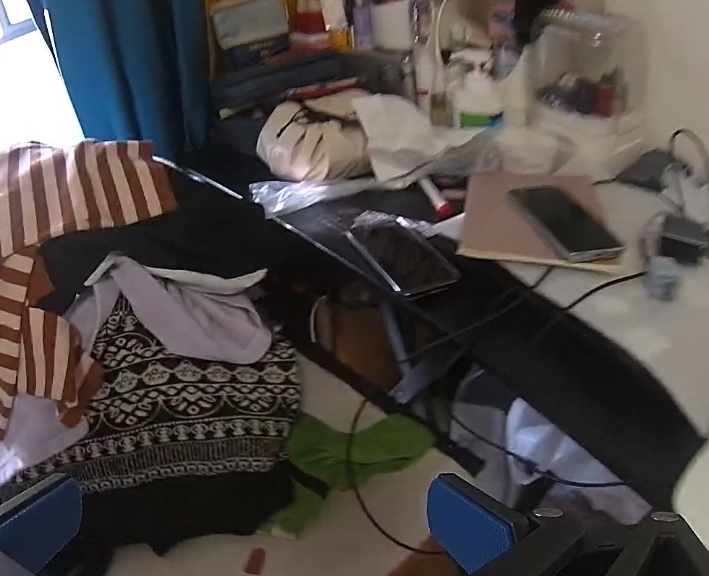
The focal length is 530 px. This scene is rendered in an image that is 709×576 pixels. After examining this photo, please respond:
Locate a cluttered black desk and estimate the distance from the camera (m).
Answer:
[534, 309], 0.530 m

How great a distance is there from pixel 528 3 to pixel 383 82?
0.327m

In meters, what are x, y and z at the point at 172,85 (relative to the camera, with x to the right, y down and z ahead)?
(-0.329, -0.394, 0.936)

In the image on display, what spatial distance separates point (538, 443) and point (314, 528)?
456 mm

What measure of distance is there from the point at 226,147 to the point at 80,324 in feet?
1.771

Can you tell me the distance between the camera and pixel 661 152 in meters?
0.810

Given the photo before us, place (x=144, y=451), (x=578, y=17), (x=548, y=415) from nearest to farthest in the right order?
(x=548, y=415), (x=144, y=451), (x=578, y=17)

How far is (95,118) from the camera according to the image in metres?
0.943

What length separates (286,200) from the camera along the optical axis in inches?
29.96

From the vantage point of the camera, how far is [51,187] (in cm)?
59.2

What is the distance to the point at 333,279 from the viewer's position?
45.30 inches

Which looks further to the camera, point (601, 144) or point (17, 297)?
point (601, 144)

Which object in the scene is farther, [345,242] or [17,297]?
[345,242]

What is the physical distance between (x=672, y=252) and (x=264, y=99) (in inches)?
28.86

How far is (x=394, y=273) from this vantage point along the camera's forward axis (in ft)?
2.047

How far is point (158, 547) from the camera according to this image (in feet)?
1.896

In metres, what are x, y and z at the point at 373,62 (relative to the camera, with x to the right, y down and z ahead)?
(0.051, -0.434, 0.981)

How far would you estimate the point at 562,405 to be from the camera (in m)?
0.475
